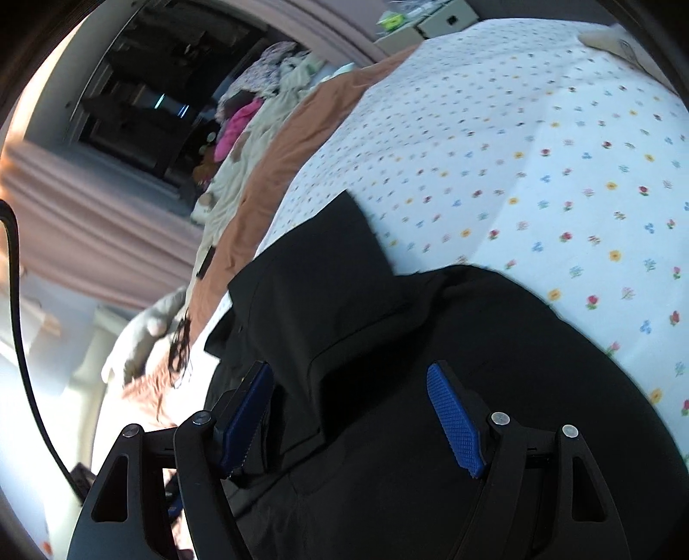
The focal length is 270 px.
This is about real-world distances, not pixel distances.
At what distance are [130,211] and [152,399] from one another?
1.018m

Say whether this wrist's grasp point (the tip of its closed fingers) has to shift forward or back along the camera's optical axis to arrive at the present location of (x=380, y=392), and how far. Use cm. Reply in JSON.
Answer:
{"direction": "forward", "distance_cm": 5.1}

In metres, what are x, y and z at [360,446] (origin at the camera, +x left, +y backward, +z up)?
(-0.011, -0.173, -0.109)

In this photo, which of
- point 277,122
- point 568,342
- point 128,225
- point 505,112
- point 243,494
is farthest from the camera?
point 128,225

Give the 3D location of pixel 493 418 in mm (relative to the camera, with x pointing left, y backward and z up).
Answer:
(-46, -68, -38)

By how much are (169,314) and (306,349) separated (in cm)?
117.7

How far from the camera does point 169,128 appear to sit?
3.880ft

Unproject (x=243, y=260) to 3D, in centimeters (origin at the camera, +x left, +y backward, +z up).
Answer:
(24.4, -59.7, 8.5)

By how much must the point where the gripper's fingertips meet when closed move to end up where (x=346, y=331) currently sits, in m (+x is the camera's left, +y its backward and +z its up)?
(0.001, -0.052, 0.013)

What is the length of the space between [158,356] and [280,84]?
1461 millimetres

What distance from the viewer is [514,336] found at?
0.405 ft

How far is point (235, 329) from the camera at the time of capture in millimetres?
505

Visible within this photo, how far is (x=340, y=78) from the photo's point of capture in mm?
496

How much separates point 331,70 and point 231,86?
61.1 centimetres

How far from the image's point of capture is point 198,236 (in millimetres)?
1331

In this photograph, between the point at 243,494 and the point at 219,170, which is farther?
the point at 219,170

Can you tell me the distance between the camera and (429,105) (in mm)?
286

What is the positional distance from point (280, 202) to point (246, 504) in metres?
0.567

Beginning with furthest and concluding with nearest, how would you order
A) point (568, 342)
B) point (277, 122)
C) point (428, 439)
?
point (277, 122) > point (428, 439) > point (568, 342)

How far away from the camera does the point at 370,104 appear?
0.421 m

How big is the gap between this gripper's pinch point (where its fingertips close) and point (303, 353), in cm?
6.7

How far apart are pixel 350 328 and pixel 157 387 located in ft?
3.256

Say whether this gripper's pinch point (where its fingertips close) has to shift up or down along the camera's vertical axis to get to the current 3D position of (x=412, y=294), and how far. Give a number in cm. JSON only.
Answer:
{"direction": "up", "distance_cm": 3.8}

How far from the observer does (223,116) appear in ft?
4.083

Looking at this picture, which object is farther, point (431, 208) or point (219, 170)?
point (219, 170)

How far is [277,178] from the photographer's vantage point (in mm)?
535
